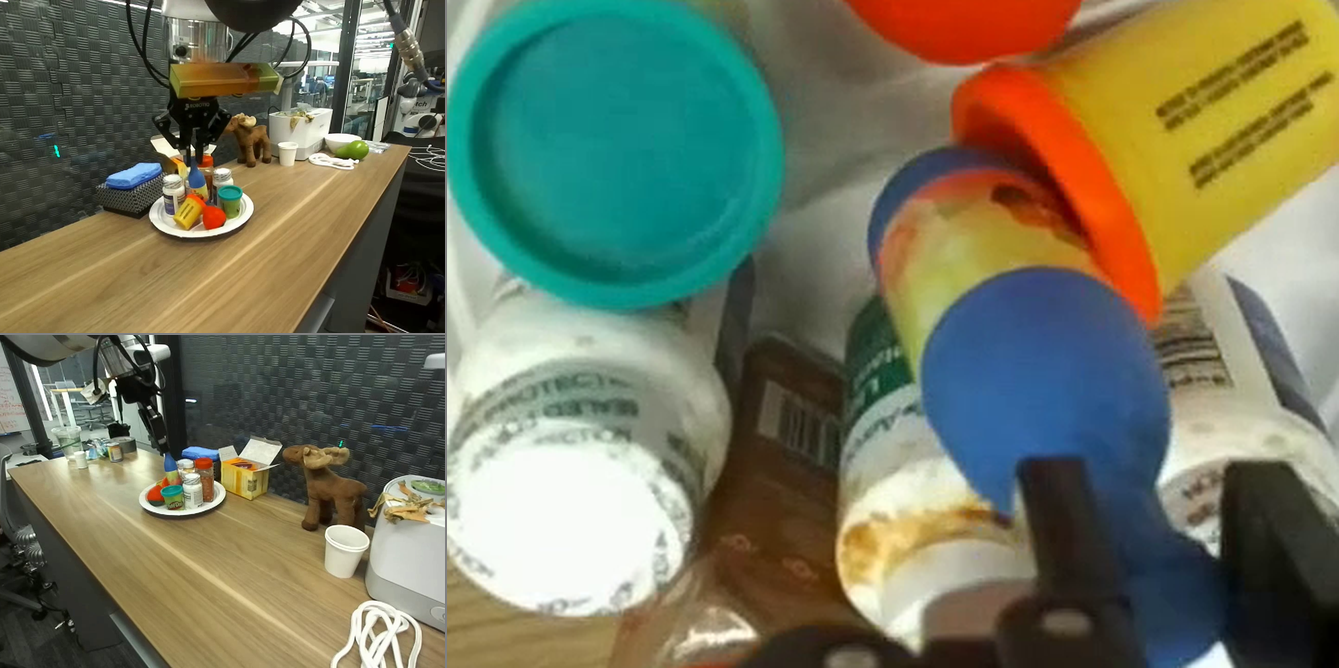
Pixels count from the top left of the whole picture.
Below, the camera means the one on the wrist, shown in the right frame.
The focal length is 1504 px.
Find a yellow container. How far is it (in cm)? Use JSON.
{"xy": [1240, 110], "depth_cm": 23.0}
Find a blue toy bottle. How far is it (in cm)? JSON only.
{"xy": [1045, 378], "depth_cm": 18.8}
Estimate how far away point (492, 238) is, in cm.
23.0
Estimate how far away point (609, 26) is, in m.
0.22
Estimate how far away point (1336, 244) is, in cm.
29.2
